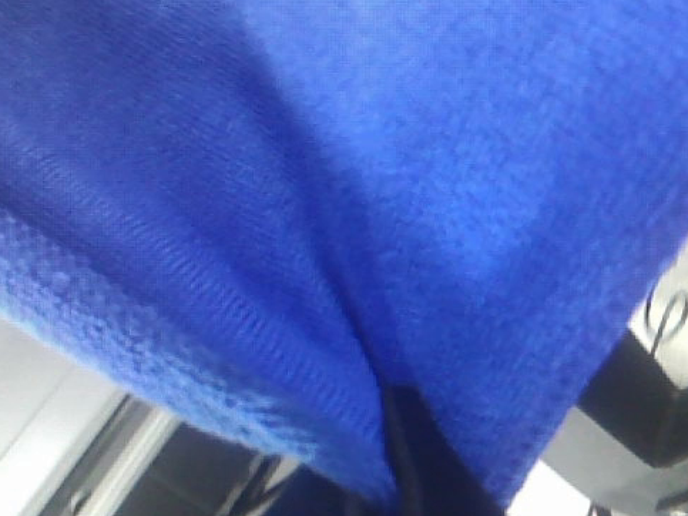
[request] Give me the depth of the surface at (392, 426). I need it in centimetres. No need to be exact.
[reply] It's 10 cm away.
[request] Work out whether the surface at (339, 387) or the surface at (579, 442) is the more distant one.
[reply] The surface at (579, 442), it's more distant.
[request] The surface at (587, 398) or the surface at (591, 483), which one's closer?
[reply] The surface at (587, 398), I think.
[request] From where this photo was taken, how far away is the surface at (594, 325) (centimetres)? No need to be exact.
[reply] It's 10 cm away.
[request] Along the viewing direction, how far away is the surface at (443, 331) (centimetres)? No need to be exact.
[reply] Its depth is about 11 cm.
